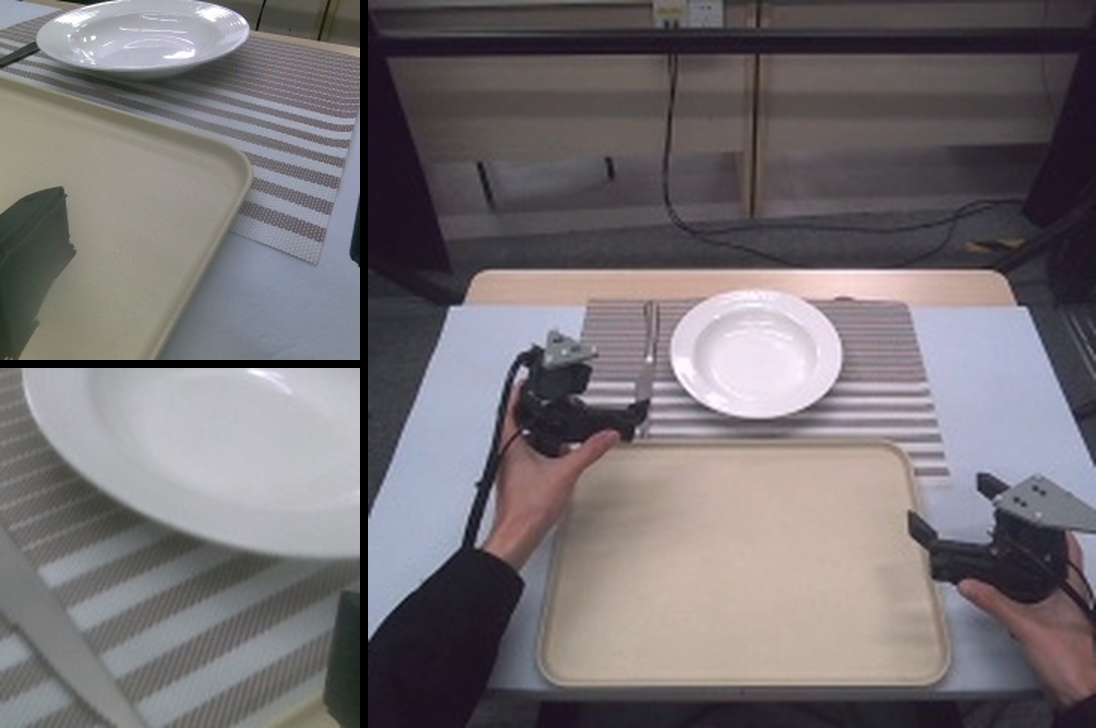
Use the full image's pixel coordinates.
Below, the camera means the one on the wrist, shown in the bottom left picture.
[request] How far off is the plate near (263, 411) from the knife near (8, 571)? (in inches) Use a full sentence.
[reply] A straight line from the knife near (8, 571) to the plate near (263, 411) would be 6.2 in long.
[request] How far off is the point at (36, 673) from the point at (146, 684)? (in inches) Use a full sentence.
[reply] A straight line from the point at (146, 684) to the point at (36, 673) would be 1.5 in long.
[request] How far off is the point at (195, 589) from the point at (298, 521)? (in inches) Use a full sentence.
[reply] A straight line from the point at (298, 521) to the point at (195, 589) would be 1.8 in long.
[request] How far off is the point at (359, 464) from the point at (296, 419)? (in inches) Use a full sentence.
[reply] A straight line from the point at (296, 419) to the point at (359, 464) would be 1.6 in long.
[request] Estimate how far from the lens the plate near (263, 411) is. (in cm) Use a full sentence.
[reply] From where the picture was taken, the plate near (263, 411) is about 29.2 cm away.
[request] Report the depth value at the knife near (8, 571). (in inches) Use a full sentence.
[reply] The range from the camera to the knife near (8, 571) is 8.0 in.
